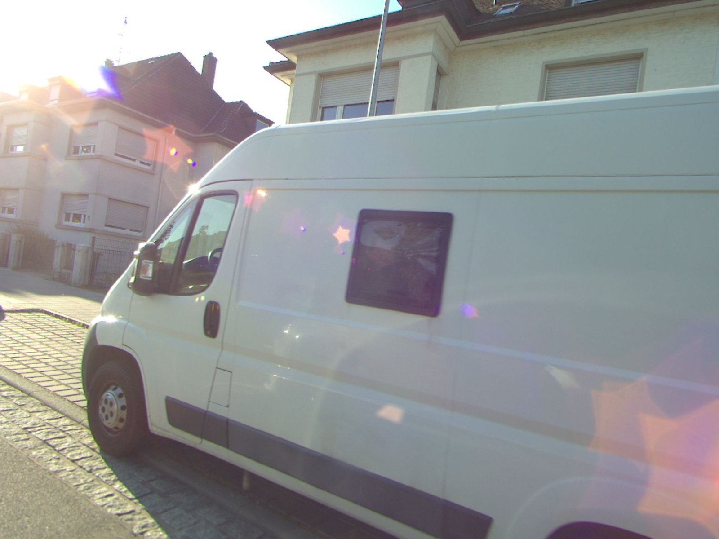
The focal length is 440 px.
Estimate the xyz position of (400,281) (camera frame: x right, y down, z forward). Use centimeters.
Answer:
(21, 6, 222)

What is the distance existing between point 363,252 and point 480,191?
25.8 inches

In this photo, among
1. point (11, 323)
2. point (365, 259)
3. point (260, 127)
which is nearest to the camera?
point (365, 259)

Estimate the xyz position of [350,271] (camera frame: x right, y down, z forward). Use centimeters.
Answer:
(-5, 1, 233)

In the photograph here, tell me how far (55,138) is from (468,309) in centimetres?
2547

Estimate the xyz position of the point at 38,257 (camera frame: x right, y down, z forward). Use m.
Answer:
(-10.52, -0.39, 15.24)

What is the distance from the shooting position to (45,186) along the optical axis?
72.3ft

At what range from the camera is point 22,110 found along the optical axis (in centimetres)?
2201

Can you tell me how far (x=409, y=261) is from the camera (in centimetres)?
222

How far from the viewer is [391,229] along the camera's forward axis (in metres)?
2.29

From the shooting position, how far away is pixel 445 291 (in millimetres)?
1996

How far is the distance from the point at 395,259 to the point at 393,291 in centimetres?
17

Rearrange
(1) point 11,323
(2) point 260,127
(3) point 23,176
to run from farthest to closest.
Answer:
(3) point 23,176 > (1) point 11,323 > (2) point 260,127

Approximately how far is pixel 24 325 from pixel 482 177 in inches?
322

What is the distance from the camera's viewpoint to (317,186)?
2.54m

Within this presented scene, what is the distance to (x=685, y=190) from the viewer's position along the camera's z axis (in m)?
1.63

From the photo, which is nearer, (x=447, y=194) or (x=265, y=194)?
(x=447, y=194)

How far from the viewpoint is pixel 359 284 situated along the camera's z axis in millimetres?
2285

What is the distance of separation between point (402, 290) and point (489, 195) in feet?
1.96

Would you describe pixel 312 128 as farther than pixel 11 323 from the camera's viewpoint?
No

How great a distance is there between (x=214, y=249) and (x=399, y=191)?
1270 millimetres

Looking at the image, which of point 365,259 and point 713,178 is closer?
point 713,178

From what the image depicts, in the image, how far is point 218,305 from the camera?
2724mm
